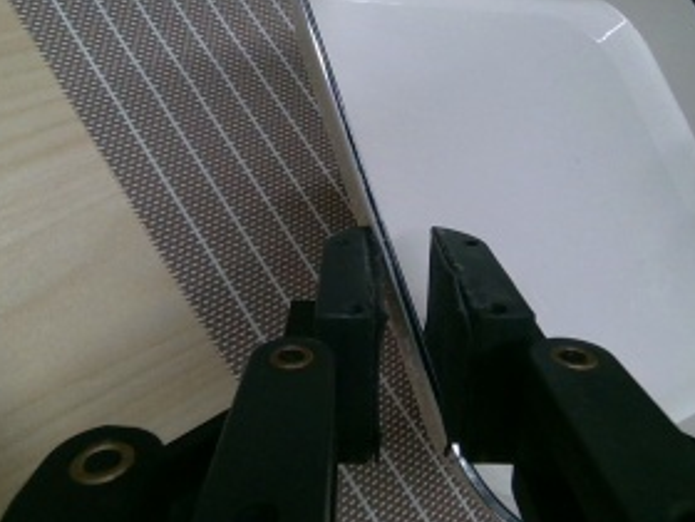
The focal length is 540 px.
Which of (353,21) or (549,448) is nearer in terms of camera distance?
(549,448)

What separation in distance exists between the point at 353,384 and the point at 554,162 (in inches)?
4.63

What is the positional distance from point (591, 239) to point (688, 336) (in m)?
0.042

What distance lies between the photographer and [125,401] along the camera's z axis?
0.459 ft

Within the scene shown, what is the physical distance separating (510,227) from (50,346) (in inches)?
4.90

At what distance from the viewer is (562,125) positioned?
0.557 ft

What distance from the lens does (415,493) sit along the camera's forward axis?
157mm

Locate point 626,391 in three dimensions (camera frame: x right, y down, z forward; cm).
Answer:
(3.3, 1.5, 6.3)

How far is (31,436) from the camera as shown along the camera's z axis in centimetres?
13.0

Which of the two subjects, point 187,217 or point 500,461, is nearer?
point 500,461

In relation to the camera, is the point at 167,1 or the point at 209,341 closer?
the point at 209,341

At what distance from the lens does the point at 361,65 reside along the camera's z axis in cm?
14.9

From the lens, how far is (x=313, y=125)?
19.6 cm

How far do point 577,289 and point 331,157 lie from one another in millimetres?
94

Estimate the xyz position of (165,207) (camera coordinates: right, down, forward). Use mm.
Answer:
(-55, -16, 163)

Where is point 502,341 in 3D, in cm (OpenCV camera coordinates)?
(2.1, 1.1, 7.5)

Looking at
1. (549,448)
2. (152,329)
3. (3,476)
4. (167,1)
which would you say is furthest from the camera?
(167,1)

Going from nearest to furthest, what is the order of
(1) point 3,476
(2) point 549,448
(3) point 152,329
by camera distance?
(2) point 549,448, (1) point 3,476, (3) point 152,329

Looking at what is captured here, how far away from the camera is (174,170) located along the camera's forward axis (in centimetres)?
16.9

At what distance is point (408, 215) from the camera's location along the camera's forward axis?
5.20 inches

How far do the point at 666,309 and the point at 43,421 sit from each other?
0.174 meters

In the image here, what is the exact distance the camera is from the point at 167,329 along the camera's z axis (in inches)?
5.93

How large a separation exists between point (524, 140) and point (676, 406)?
3.47 inches
